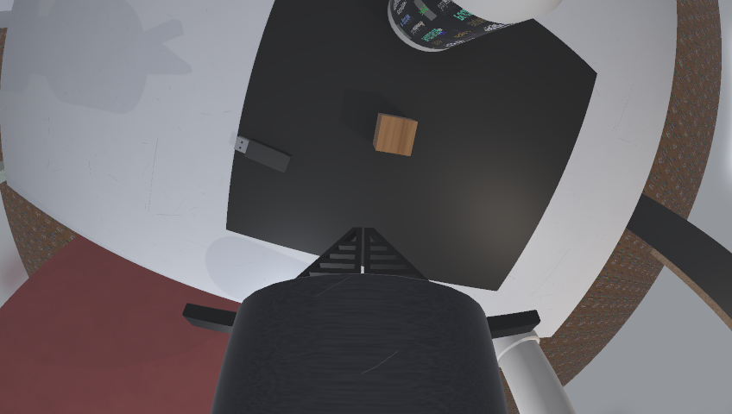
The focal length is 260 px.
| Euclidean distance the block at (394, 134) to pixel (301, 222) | 0.122 meters |
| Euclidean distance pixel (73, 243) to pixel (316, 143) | 0.899 meters |
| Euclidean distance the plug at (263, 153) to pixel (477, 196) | 0.205 meters |
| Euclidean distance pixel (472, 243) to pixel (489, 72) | 0.177 meters |
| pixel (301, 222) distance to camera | 0.247 meters |
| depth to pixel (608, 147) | 0.230 meters |
